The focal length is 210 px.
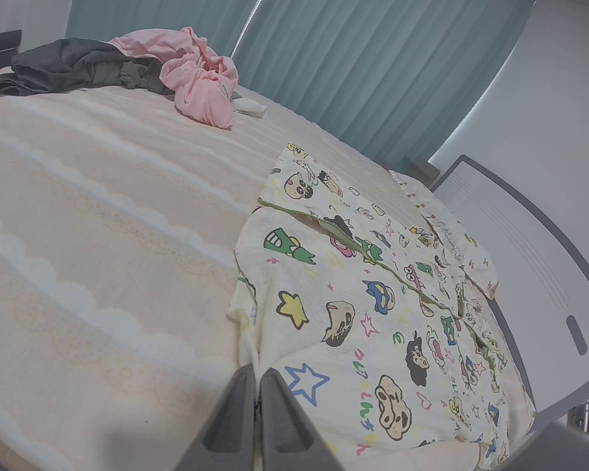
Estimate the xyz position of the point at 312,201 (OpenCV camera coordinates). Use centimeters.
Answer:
(2.3, -4.4, 28.0)

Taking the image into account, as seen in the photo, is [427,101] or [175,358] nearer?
[175,358]

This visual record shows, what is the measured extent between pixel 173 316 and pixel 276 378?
0.211 ft

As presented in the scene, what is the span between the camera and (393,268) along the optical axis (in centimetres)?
28.3

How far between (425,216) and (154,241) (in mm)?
974

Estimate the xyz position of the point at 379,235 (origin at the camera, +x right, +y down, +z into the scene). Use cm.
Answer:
(14.1, -0.1, 34.8)

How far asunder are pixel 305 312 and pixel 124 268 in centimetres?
11.1

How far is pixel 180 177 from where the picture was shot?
0.186 meters

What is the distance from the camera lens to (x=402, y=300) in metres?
0.234

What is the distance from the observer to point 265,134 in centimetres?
45.4

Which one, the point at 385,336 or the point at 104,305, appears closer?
the point at 104,305

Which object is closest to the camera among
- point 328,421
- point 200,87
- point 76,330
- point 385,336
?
point 76,330

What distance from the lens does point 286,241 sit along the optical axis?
18.4cm

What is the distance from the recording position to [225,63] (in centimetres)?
35.6

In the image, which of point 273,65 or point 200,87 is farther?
point 273,65

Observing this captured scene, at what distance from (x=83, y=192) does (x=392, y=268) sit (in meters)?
0.339

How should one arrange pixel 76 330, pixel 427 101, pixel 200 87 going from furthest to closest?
pixel 427 101 → pixel 200 87 → pixel 76 330

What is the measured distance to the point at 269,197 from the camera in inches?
9.29

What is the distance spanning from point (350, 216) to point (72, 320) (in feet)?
1.083

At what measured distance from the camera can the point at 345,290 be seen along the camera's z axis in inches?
6.95

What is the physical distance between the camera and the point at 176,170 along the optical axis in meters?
0.189

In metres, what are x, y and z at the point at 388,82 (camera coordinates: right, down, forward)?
(0.695, -1.075, 1.309)

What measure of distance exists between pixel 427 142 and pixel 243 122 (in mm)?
1739
